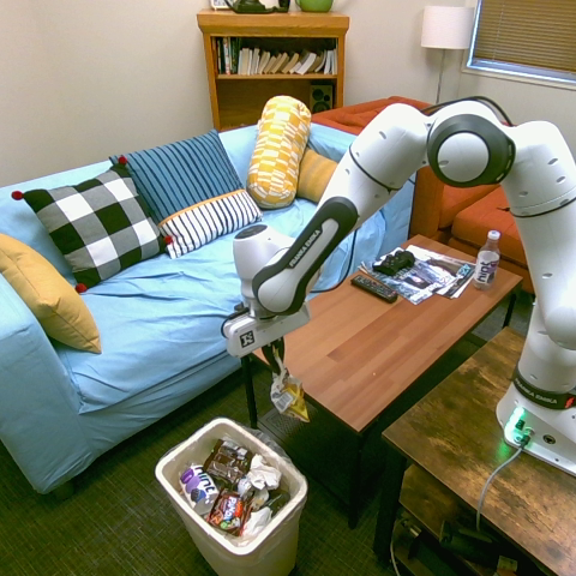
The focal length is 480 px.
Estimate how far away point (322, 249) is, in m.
0.802
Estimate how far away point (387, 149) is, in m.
0.748
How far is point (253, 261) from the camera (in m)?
0.921
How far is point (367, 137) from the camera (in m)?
0.766
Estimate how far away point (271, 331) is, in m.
1.026
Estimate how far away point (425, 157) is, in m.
0.771
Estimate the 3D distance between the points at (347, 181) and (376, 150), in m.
0.068
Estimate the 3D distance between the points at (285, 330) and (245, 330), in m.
0.099
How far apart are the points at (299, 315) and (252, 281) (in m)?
0.162
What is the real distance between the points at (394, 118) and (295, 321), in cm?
49.9
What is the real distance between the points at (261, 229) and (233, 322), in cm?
20.0
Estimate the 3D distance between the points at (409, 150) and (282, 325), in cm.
47.7
